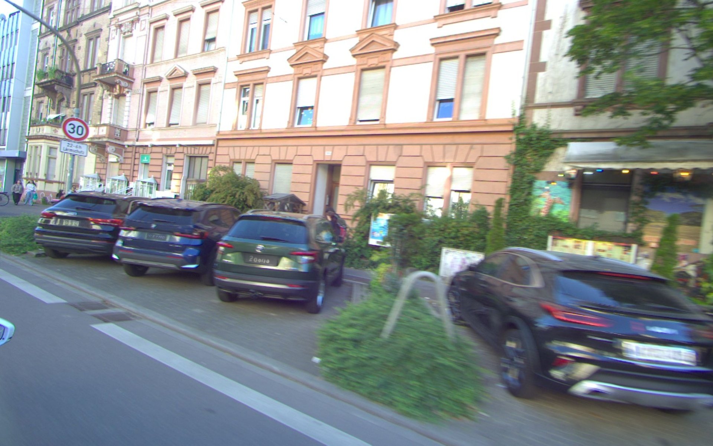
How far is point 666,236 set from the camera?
7712 millimetres

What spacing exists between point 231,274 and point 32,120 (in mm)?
36864

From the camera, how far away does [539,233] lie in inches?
416

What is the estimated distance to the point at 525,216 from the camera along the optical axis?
10.9m

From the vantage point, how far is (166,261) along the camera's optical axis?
6.56m

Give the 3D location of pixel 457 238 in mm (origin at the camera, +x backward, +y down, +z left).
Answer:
(-10232, 138, -2785)

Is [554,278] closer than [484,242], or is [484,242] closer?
[554,278]

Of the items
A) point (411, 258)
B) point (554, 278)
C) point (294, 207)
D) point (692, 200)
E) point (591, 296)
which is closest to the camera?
point (591, 296)

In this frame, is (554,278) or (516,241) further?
(516,241)

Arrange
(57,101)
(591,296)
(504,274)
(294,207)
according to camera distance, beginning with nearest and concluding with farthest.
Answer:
(591,296), (504,274), (294,207), (57,101)

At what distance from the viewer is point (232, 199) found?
14.9 m

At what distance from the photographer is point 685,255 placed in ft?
29.7

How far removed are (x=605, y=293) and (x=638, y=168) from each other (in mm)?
6228

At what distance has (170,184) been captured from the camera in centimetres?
2133

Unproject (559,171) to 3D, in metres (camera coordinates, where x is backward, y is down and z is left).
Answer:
(-10.54, -1.69, -5.79)

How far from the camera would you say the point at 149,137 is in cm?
2158

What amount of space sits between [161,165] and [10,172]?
80.7 feet

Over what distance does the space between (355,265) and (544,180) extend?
6.12m

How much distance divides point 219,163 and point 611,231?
1632cm

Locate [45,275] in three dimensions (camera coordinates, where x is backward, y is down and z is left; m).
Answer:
(-6.97, 0.77, 5.95)

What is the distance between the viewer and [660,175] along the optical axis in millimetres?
9372

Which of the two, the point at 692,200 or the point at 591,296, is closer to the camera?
the point at 591,296

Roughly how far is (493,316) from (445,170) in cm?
697
